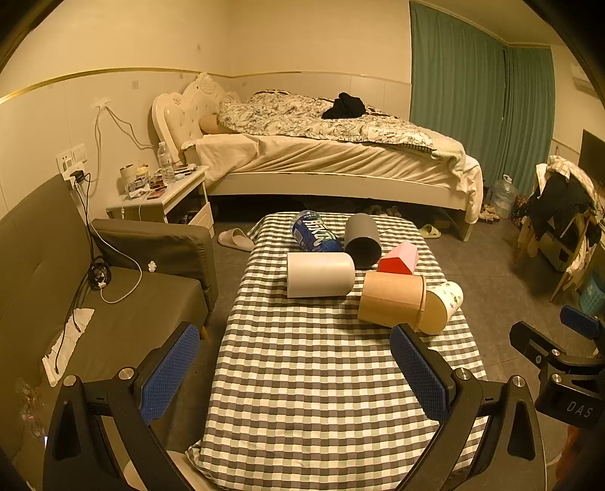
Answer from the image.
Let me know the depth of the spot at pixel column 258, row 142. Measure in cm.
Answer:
About 121.3 centimetres
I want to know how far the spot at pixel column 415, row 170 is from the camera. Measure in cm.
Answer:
About 117.2 centimetres
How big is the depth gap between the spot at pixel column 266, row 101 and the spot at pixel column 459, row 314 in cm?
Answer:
About 127.7 centimetres
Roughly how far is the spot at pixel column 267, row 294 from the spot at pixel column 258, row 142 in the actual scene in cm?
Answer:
About 111.6 centimetres
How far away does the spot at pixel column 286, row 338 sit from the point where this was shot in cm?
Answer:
About 31.6 centimetres
